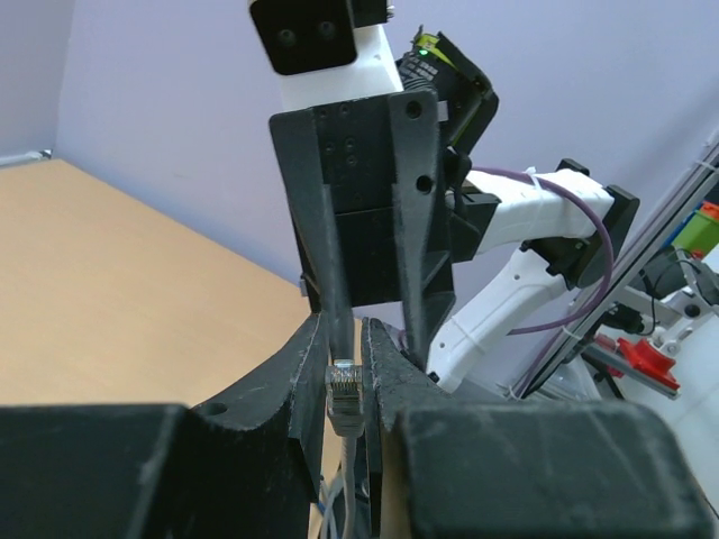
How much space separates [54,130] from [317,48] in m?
0.89

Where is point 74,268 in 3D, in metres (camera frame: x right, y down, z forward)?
(-0.410, -0.010, 0.619)

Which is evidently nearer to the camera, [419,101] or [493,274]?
[419,101]

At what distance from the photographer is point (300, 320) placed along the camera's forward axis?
0.77 metres

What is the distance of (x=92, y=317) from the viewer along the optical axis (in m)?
0.56

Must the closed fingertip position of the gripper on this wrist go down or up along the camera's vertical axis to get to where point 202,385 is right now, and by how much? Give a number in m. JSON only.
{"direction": "down", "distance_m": 0.124}

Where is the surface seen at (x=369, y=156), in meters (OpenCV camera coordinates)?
(0.003, -0.056, 0.205)

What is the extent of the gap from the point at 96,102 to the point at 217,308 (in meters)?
0.48

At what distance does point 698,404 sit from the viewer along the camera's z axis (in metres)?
2.77

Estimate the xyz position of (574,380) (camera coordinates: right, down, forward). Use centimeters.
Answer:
(54.0, 26.6, 111.2)

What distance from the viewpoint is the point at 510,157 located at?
719 mm

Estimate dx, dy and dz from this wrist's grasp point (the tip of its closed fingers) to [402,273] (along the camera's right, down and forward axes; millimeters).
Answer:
(21, -17, 22)

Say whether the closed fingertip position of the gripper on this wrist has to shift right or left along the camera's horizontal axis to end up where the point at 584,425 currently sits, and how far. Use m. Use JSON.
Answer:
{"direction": "right", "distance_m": 0.022}

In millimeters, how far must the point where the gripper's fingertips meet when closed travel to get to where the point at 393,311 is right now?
699

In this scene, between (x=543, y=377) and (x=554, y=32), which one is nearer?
(x=554, y=32)

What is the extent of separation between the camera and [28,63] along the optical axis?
72.7 cm

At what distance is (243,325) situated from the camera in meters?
0.69

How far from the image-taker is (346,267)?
0.22 m

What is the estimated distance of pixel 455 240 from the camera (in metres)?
0.32

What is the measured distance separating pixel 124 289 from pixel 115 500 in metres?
0.69

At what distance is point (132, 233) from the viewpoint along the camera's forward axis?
0.75 meters

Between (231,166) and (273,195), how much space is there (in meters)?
0.09

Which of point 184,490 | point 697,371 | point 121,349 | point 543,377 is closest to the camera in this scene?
point 184,490

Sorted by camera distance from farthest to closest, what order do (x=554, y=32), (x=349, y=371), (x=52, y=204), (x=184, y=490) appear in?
(x=52, y=204) > (x=554, y=32) > (x=349, y=371) > (x=184, y=490)

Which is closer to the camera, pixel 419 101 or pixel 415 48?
pixel 419 101

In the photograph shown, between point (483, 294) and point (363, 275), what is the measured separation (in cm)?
34.7

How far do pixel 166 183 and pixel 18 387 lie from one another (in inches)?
19.54
